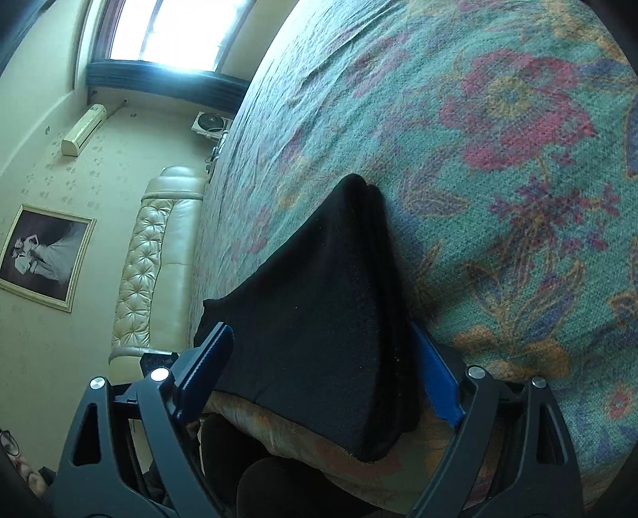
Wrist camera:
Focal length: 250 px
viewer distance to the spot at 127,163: 1.9 meters
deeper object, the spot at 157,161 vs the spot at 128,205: the spot at 157,161
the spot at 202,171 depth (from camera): 2.0 meters
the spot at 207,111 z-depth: 2.5 meters
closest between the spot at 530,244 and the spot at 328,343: the spot at 530,244
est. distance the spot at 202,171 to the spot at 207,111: 1.2 meters
